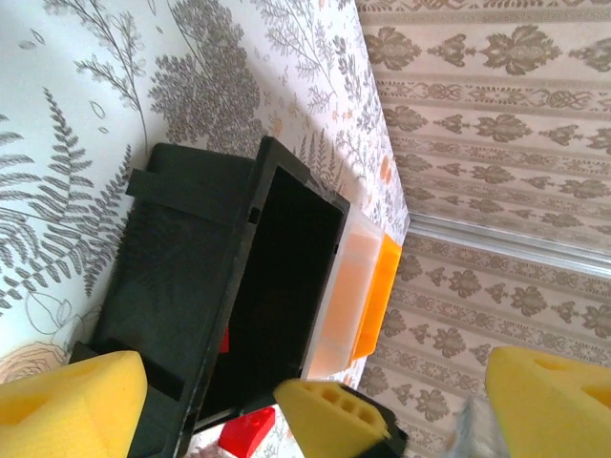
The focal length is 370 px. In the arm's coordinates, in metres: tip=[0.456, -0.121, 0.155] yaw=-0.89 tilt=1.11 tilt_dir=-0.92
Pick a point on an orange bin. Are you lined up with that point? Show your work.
Orange bin: pixel (389, 258)
Where the gripper would land if lowered vertically: (11, 249)
Offset right in the image ≈ 0.340 m
Offset up in the image ≈ -0.175 m
Image right, in the arm's axes = (cos(yaw), sin(yaw)) = (cos(-0.89), sin(-0.89)) = (0.629, -0.777)
Image up, in the arm's axes = (-sin(yaw), cos(yaw)) = (0.777, 0.629)
Move = offset right × image right + offset up × image up = 0.340 × (0.629, -0.777) + (-0.175) × (0.777, 0.629) = (0.078, -0.374) m
New position = tip + move = (0.456, -0.121) + (0.078, -0.374) = (0.534, -0.495) m
Length of the move = √(0.078² + (-0.374)²) = 0.382 m
Lined up (within 0.02 m)? 0.382 ≥ 0.02, so no
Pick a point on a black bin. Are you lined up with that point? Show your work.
Black bin: pixel (232, 238)
Where the gripper would land if lowered vertically: (11, 249)
Offset right in the image ≈ 0.054 m
Offset up in the image ≈ -0.005 m, after correcting for the viewing angle (in raw pixels, the point is above the landing spot)
Image right, in the arm's axes = (cos(yaw), sin(yaw)) = (cos(-0.89), sin(-0.89)) = (0.629, -0.777)
Image up, in the arm's axes = (-sin(yaw), cos(yaw)) = (0.777, 0.629)
Move = offset right × image right + offset up × image up = 0.054 × (0.629, -0.777) + (-0.005) × (0.777, 0.629) = (0.030, -0.045) m
New position = tip + move = (0.456, -0.121) + (0.030, -0.045) = (0.486, -0.166) m
Length of the move = √(0.030² + (-0.045)²) = 0.054 m
Lined up (within 0.02 m)? 0.054 ≥ 0.02, so no
